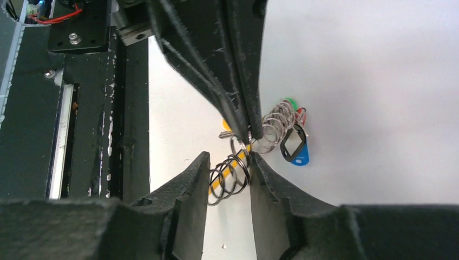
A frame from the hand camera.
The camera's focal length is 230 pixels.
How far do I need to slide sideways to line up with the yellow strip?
Close to 0.3 cm to the left.

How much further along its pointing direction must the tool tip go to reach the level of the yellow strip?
4.3 cm in the pointing direction.

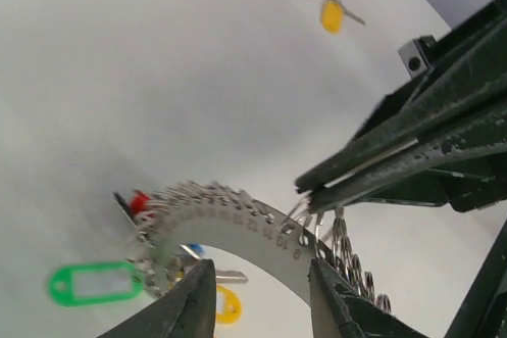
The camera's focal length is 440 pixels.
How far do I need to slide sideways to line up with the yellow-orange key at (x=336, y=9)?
Close to 8.0 cm to the right.

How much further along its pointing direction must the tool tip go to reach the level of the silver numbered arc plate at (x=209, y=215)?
2.6 cm in the pointing direction.

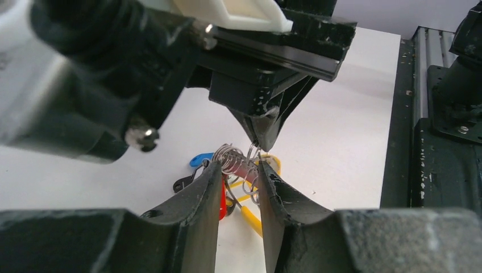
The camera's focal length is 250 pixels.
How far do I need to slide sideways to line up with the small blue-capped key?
Close to 5.4 cm to the left.

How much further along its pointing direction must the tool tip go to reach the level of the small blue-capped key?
8.4 cm in the pointing direction.

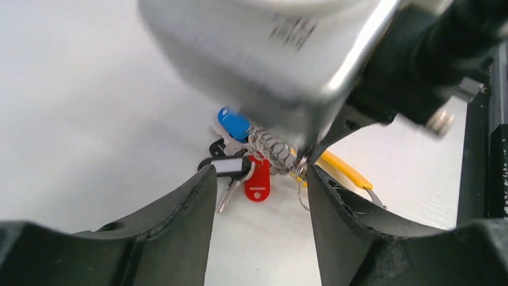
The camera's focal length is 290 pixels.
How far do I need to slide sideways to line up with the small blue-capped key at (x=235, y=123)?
Close to 2.7 cm to the left.

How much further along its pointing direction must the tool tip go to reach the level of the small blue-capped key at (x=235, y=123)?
10.8 cm in the pointing direction.

